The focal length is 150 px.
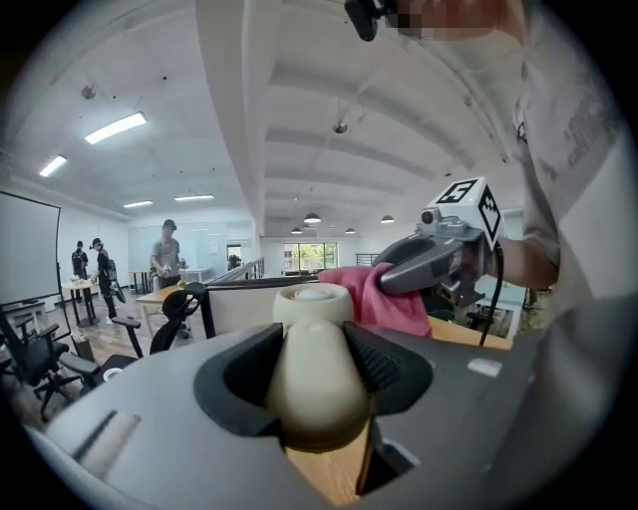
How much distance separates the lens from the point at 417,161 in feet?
11.787

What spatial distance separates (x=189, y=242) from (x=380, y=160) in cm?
662.9

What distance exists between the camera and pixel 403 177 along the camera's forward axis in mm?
4622

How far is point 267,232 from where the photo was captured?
21.229 ft

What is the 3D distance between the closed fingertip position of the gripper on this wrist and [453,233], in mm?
170

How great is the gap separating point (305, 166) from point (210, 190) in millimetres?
3528

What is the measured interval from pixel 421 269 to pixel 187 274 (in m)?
5.622

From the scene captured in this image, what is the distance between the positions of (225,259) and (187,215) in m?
2.186

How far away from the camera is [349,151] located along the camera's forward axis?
3.326m

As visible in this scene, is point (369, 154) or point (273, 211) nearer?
point (369, 154)

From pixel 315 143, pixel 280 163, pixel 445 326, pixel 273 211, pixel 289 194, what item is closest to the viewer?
pixel 445 326

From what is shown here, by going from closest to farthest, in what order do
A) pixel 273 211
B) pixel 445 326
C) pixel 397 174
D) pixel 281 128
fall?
pixel 445 326
pixel 281 128
pixel 397 174
pixel 273 211

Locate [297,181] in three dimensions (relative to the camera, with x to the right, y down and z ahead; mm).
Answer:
(-579, -2371, 4781)

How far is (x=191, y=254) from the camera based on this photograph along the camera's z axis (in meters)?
4.392

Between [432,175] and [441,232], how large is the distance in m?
6.135

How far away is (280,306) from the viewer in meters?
0.105

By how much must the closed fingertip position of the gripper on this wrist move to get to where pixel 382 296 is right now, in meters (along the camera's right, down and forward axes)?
(0.058, -0.010, 0.026)

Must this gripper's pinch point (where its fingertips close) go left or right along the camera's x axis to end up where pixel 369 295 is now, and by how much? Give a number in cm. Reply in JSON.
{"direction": "right", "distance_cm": 4.5}

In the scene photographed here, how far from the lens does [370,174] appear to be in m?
4.637

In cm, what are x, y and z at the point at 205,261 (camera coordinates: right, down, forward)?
(-380.8, 34.2, 458.3)

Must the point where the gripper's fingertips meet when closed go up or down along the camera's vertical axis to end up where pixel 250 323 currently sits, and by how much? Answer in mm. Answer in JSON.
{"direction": "down", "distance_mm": 334}

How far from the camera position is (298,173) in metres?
4.491

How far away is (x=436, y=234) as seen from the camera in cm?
16.1

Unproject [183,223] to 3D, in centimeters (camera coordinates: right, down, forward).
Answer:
(-467.9, -101.0, 432.6)

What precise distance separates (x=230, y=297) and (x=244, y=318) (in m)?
0.135

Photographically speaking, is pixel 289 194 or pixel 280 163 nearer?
pixel 280 163

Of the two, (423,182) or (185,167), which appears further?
(423,182)
